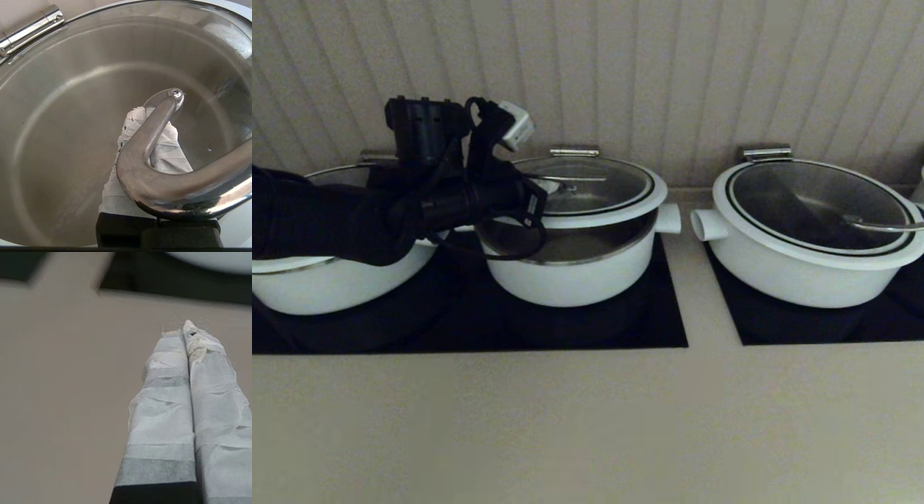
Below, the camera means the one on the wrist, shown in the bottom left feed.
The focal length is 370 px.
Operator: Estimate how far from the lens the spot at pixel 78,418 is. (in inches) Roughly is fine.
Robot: About 13 in from the camera.
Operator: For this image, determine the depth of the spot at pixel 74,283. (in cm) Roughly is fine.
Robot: Its depth is about 46 cm.
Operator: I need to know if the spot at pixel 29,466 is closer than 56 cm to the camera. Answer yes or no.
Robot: Yes.
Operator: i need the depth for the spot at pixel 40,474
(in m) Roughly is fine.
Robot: Around 0.31 m.
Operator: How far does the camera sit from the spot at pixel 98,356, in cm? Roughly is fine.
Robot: Its depth is about 38 cm.
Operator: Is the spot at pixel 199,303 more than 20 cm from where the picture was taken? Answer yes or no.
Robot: Yes.
